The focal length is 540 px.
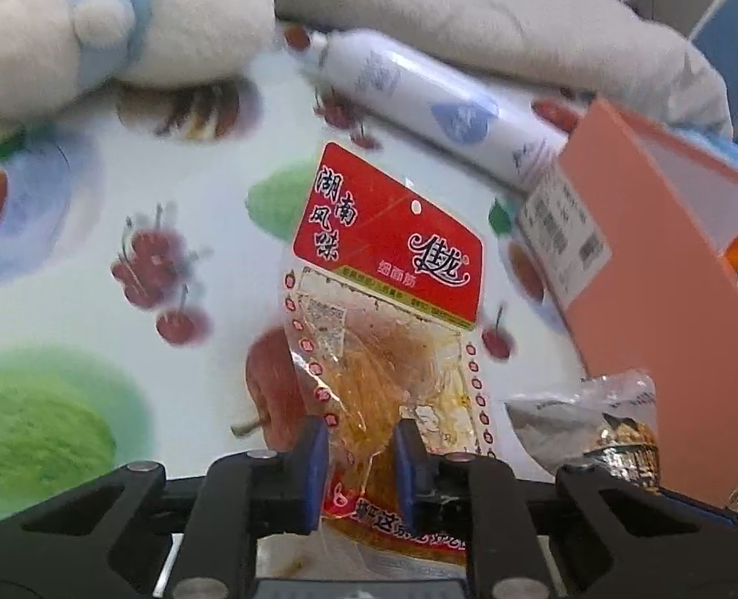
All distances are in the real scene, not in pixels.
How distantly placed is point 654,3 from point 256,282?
223.6cm

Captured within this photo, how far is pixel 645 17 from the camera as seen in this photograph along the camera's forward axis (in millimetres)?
1757

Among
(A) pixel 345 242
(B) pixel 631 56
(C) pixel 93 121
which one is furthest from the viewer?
(B) pixel 631 56

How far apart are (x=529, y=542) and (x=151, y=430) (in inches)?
6.82

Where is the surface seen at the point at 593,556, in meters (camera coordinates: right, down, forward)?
(0.034, 0.039, 0.071)

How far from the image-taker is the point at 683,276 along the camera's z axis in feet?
0.849

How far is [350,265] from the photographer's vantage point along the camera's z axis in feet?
0.634

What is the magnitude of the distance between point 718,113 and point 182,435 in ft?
3.268

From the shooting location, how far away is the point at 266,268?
282 millimetres

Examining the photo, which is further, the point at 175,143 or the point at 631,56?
the point at 631,56

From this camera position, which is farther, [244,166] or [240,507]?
[244,166]

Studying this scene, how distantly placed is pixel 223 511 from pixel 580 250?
0.314m

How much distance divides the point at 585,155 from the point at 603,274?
8.3 centimetres

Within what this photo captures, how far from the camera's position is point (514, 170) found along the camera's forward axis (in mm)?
402

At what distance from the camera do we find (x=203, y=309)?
25.2cm

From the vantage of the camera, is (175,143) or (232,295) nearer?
(232,295)

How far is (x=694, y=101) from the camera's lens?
74.2 centimetres

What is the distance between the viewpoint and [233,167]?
319 mm

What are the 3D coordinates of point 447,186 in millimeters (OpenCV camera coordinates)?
(58, -83, 393)

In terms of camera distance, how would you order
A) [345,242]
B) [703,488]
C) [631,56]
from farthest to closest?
[631,56]
[703,488]
[345,242]

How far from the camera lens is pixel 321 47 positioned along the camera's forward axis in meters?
0.393

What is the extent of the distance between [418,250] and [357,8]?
14.19 inches

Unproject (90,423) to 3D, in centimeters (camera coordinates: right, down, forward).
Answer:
(-11.1, 4.9, 19.3)
